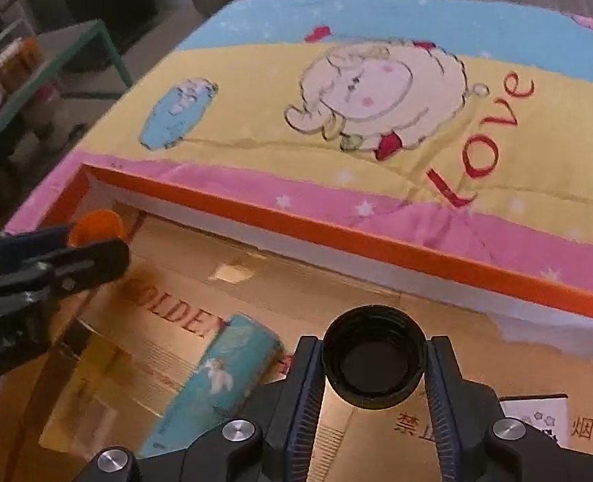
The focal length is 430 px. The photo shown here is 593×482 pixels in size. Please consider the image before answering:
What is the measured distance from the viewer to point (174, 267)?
0.200m

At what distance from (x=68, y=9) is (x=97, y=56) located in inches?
13.91

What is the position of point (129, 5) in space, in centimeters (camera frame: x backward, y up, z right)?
(-225.3, 144.6, -112.6)

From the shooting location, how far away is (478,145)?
0.649ft

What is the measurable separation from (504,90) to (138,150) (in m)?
0.238

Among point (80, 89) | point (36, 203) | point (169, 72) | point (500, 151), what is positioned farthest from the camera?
point (80, 89)

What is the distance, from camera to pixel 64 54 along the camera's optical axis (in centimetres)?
119.1

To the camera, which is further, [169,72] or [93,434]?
[169,72]

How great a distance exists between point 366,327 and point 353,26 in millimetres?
260

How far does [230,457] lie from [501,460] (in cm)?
5.2

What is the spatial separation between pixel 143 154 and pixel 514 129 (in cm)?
22.9

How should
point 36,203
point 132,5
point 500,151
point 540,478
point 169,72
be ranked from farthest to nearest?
point 132,5 > point 169,72 > point 36,203 > point 500,151 > point 540,478

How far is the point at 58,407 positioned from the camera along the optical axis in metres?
0.154

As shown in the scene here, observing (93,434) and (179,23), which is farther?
(179,23)

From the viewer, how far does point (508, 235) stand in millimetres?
166

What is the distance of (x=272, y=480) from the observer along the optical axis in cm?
7.2

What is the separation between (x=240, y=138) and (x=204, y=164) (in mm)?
27

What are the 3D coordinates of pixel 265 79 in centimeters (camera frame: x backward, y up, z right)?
(-28.0, 11.0, -2.5)

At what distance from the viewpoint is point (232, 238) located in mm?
195

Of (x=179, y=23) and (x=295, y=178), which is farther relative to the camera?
(x=179, y=23)

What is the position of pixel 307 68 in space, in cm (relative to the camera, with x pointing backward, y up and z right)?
(-27.4, 11.7, 0.4)

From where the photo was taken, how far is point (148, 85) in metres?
0.331

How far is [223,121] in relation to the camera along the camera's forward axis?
0.867ft
